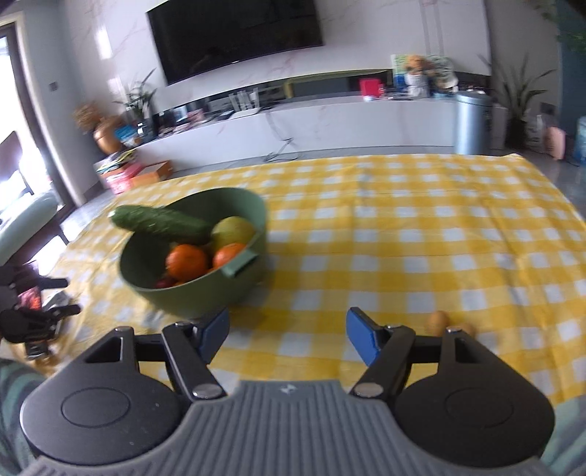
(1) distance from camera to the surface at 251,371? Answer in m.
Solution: approximately 0.243 metres
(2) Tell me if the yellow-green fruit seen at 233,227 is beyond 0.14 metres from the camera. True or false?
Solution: true
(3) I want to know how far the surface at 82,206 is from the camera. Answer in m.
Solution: approximately 2.159 metres
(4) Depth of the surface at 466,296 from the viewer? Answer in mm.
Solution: approximately 250 millimetres
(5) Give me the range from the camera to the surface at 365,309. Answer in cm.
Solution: approximately 27.3 centimetres
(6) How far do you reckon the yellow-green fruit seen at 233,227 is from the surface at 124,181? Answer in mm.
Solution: approximately 2155 millimetres
